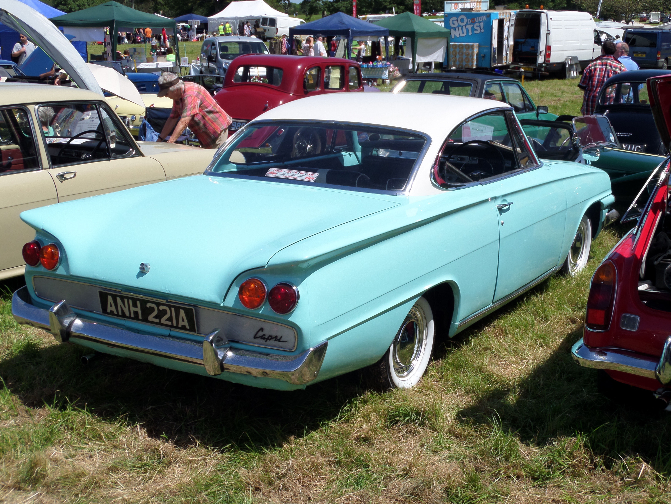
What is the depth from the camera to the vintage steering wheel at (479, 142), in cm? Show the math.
Edge pixels: (444, 158), (504, 166)
Real size across the view ≈ 35.7 cm
Size in the image = √((504 − 444)² + (166 − 158)²) = 61 px
Focal length ≈ 1030 px
Depth = focal length × real size / size in the image = 1030 × 35.7 / 61 = 602.8 cm
